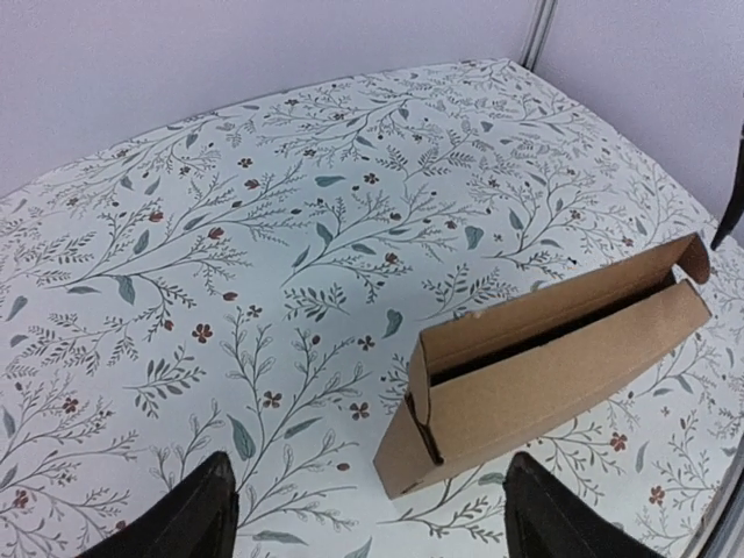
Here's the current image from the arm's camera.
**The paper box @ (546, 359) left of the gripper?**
no

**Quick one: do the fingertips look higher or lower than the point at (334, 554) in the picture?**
higher

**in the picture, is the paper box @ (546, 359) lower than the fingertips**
no

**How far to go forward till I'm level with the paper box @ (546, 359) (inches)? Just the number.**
2.5

